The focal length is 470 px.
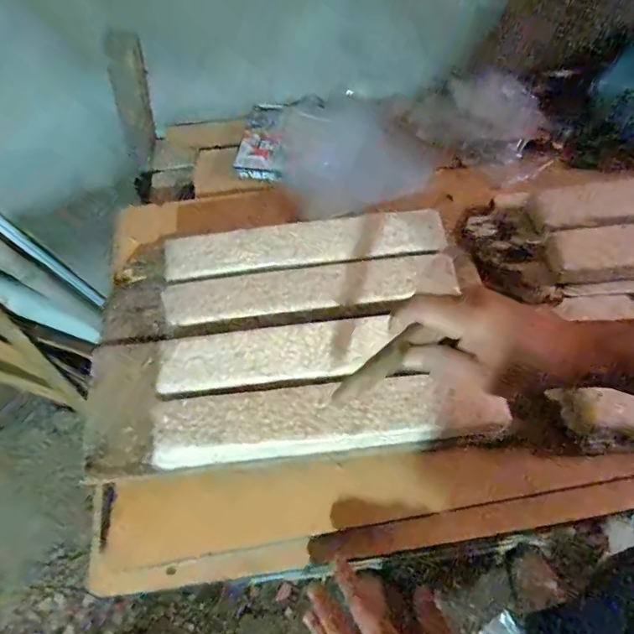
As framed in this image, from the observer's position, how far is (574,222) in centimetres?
65.1

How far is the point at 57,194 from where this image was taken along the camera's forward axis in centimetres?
100.0

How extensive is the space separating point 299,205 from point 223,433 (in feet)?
1.294

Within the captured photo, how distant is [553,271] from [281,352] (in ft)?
1.242

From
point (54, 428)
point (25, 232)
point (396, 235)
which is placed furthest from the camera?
point (54, 428)

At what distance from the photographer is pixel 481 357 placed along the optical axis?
357 millimetres

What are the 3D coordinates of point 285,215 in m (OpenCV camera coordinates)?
(-0.049, -0.158, 0.729)

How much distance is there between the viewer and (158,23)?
0.800 meters

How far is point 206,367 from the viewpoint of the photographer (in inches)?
20.69

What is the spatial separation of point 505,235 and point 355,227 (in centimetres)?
21.7

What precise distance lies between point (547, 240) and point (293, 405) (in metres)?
0.416

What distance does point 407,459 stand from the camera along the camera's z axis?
52.9cm

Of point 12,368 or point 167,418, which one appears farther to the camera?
point 12,368

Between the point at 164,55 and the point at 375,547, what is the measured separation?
0.861 m

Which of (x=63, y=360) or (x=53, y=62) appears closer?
(x=53, y=62)

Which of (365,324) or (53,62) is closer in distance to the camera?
(365,324)

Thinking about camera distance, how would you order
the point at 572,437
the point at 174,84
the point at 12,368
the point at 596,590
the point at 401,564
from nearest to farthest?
the point at 596,590
the point at 401,564
the point at 572,437
the point at 174,84
the point at 12,368

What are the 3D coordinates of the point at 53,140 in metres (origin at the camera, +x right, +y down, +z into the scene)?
(-0.523, -0.350, 0.932)

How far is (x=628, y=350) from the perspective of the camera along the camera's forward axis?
34.5 cm

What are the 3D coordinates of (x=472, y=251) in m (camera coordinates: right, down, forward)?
(0.219, -0.093, 0.663)

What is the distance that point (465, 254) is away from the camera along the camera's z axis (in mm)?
659

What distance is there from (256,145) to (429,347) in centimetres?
55.5

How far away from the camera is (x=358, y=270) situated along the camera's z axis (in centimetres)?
60.7
